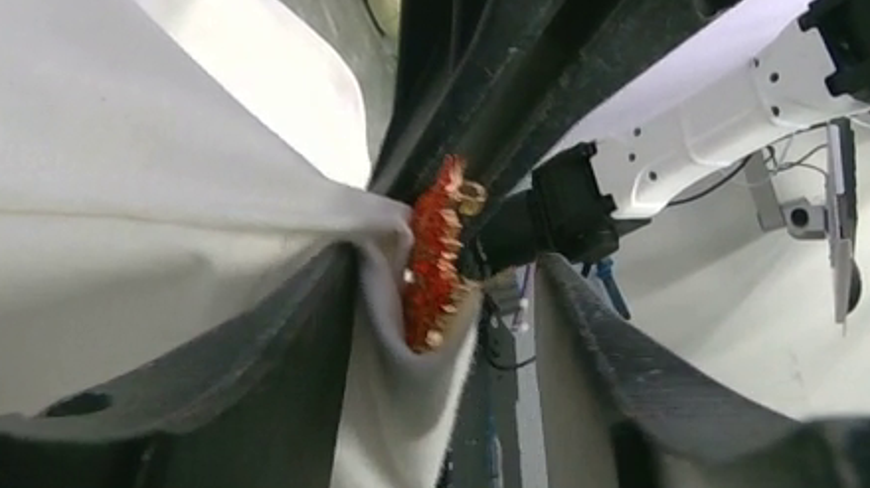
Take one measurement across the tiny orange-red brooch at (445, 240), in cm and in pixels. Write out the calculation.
True size ≈ 3.5 cm
Edge pixels: (432, 348), (456, 156)
Apparent size = √((456 − 432)² + (348 − 156)²) = 193 px
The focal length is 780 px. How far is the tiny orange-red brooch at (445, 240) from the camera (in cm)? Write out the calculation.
Depth = focal length × true size ÷ apparent size = 780 × 3.5 ÷ 193 = 14.1 cm
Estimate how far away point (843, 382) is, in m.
1.605
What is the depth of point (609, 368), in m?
0.089
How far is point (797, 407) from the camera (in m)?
1.670
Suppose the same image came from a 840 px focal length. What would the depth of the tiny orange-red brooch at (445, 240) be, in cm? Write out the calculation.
Depth = focal length × true size ÷ apparent size = 840 × 3.5 ÷ 193 = 15.2 cm
